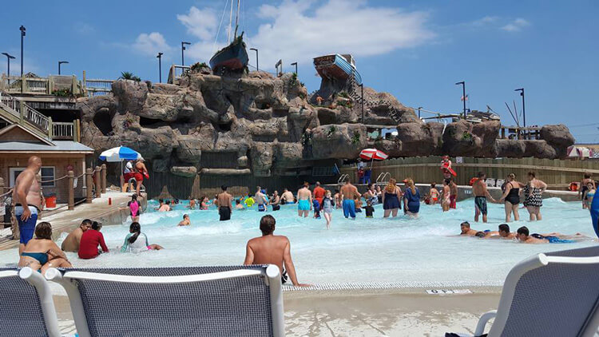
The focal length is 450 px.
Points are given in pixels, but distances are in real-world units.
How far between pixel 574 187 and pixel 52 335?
19083mm

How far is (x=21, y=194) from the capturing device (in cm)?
576

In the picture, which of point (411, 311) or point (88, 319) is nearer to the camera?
point (88, 319)

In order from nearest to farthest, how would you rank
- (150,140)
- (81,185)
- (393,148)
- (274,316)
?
(274,316), (81,185), (150,140), (393,148)

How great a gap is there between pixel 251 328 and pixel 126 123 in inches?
935

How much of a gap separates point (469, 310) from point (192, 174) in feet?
76.9

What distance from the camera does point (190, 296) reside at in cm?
174

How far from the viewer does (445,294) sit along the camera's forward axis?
4379mm

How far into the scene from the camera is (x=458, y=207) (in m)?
16.8

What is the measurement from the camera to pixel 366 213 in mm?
14594

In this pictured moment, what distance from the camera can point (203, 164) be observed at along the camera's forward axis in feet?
88.7

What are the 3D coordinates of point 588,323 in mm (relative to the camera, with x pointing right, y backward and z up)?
(1412, -2186, -760)

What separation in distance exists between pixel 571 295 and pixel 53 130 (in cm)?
2286

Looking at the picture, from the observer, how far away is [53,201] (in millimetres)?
12578

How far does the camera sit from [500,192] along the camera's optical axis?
16.1 meters

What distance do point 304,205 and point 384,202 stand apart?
8.32 feet

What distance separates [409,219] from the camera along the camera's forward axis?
13.6 m

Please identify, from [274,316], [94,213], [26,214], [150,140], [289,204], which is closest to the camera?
[274,316]

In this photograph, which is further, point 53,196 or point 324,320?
point 53,196

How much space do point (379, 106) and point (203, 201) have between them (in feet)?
77.7

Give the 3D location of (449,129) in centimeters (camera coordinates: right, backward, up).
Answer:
(1005, -3000, 260)

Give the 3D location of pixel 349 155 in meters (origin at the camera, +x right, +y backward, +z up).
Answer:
(3.16, -28.25, 0.83)

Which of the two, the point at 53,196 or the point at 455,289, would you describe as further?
the point at 53,196
